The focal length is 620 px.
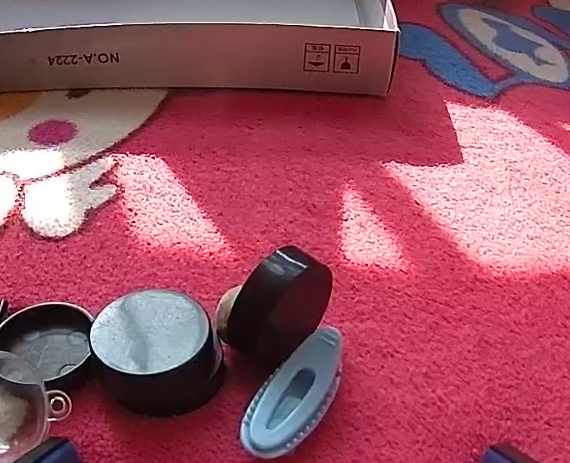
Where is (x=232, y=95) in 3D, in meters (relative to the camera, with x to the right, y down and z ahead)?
(-0.026, -0.067, 0.300)

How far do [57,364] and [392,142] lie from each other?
173 mm

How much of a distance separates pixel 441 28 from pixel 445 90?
93 millimetres

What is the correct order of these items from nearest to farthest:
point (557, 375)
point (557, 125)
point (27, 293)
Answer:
1. point (557, 375)
2. point (27, 293)
3. point (557, 125)

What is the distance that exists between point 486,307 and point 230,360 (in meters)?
0.084

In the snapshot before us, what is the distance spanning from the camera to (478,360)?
0.174m

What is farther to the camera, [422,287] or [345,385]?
[422,287]

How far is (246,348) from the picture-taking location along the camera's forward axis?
6.34 inches

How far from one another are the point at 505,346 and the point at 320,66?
0.168m

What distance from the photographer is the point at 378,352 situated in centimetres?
17.8

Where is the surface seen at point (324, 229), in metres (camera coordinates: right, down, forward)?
(0.014, -0.001, 0.222)

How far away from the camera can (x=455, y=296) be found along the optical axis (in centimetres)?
19.7

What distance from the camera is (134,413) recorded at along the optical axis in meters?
0.156

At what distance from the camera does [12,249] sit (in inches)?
8.15

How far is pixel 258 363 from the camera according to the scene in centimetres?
16.7

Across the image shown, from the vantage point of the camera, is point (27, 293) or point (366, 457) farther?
point (27, 293)

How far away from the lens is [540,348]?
17.8 centimetres

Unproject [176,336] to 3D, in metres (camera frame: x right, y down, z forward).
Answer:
(-0.028, 0.027, 0.158)

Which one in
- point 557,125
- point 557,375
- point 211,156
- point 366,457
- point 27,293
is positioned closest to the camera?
point 366,457

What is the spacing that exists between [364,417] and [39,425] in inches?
3.43

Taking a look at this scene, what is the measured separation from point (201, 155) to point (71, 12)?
22.1 cm

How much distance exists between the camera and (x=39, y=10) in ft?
1.328

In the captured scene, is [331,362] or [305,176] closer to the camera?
[331,362]
